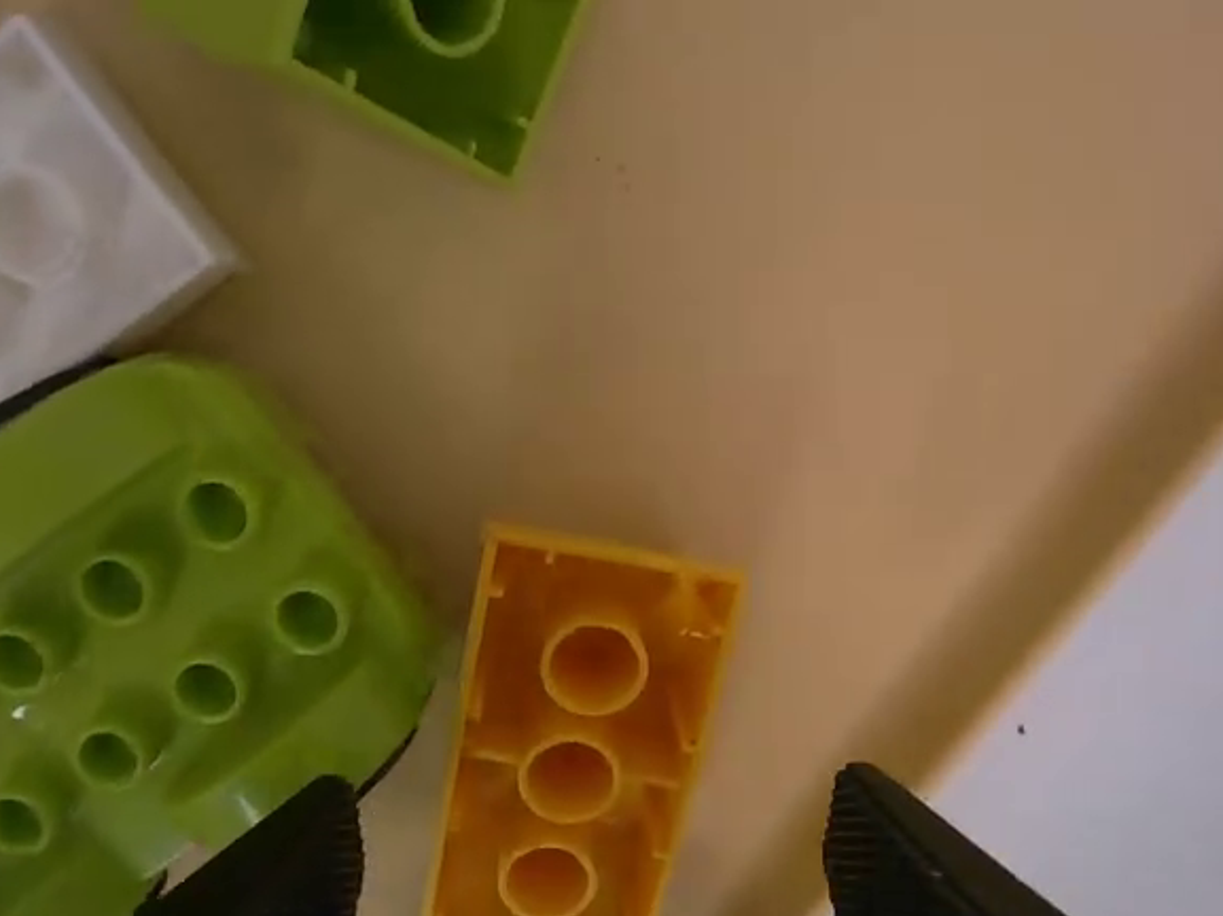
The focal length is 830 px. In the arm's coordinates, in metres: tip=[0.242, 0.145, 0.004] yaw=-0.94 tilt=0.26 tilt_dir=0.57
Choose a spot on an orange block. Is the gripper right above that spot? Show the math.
Orange block: at (569, 774)
Spot straight below the gripper: (595, 764)
Offset right in the picture: about -0.004 m
Offset up in the picture: about -0.003 m
Picture right, in the arm's axes = (cos(yaw), sin(yaw)) = (cos(-0.94), sin(-0.94)) = (0.590, -0.808)
Picture up, in the arm's axes = (-sin(yaw), cos(yaw)) = (0.808, 0.590)
Move = offset right * picture right + offset up * picture up = -0.004 * (0.590, -0.808) + (-0.003) * (0.808, 0.590) = (-0.005, 0.001) m
New position = tip + move = (0.242, 0.145) + (-0.005, 0.001) = (0.237, 0.146) m
Distance to move = sqrt((-0.005)^2 + 0.001^2) = 0.005 m
Lined up (within 0.02 m)? 0.005 < 0.02, so yes
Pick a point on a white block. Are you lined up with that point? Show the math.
White block: at (34, 234)
Spot straight below the gripper: (595, 764)
Offset right in the picture: about -0.065 m
Offset up in the picture: about 0.066 m
Picture right, in the arm's axes = (cos(yaw), sin(yaw)) = (cos(-0.94), sin(-0.94)) = (0.590, -0.808)
Picture up, in the arm's axes = (-sin(yaw), cos(yaw)) = (0.808, 0.590)
Move = offset right * picture right + offset up * picture up = -0.065 * (0.590, -0.808) + 0.066 * (0.808, 0.590) = (0.015, 0.091) m
New position = tip + move = (0.242, 0.145) + (0.015, 0.091) = (0.257, 0.236) m
Distance to move = sqrt(0.015^2 + 0.091^2) = 0.092 m
Lined up (within 0.02 m)? 0.092 >= 0.02, so no
